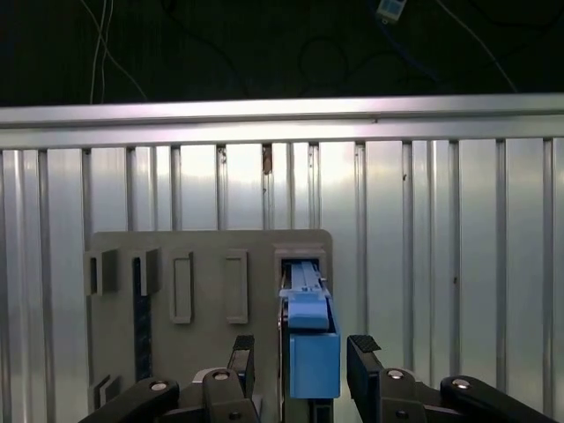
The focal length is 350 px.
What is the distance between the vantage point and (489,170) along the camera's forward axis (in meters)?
0.291

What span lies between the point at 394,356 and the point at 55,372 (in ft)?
0.975

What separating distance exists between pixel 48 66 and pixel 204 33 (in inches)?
20.77

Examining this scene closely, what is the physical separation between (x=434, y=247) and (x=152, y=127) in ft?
0.864

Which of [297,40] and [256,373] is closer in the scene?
[256,373]

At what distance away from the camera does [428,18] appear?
3.544ft

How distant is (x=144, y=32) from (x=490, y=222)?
3.918 feet

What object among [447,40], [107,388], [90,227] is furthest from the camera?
[447,40]

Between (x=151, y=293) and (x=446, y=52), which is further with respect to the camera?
(x=446, y=52)

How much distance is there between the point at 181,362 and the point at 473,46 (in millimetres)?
1229

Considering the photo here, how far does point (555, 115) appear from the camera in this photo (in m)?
0.288

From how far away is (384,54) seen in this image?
1.087m

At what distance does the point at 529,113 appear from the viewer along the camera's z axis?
287mm

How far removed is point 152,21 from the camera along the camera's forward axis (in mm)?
1119

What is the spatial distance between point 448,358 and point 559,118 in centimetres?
22.1

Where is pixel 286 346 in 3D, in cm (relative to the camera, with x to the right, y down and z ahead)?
(0.3, 5.4, 14.3)

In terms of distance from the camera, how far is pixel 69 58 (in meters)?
1.133

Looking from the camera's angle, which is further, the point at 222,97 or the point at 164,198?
the point at 222,97

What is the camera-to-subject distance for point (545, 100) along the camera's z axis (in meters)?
0.285

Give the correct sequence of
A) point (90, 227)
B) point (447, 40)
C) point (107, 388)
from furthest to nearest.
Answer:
point (447, 40)
point (90, 227)
point (107, 388)

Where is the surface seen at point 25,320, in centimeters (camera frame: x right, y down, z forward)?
(-22.6, 9.3, 30.6)

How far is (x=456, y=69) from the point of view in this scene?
108.0cm

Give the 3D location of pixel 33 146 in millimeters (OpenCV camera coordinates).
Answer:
(-216, -60, 303)
